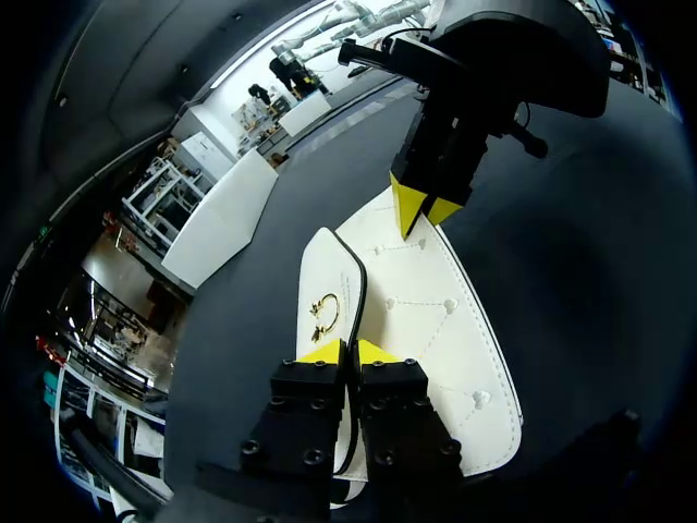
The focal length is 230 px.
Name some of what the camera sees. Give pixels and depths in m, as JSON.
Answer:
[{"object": "gold clasp", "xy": [322, 315], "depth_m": 0.162}]

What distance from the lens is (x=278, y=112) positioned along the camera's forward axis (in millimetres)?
4558

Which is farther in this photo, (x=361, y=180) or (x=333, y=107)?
(x=333, y=107)

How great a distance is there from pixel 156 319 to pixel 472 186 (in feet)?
15.79

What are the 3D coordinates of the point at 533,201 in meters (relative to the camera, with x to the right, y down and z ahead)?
(0.181, -0.058, 0.167)

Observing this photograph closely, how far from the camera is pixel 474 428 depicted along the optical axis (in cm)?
6.1

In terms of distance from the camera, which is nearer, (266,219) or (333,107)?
(266,219)

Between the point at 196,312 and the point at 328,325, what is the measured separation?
21.09 inches

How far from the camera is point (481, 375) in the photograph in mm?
73

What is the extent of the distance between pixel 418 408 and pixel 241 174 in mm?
685

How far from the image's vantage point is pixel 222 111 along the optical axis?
426.9cm

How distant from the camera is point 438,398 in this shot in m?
0.08

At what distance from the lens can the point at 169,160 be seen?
3.34 m

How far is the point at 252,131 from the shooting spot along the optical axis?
485.3 centimetres

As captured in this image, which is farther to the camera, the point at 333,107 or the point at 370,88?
the point at 333,107

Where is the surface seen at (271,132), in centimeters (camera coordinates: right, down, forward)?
(-188.8, -314.8, 485.6)

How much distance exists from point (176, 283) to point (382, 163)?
3.81m

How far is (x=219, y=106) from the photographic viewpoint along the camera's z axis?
163.03 inches
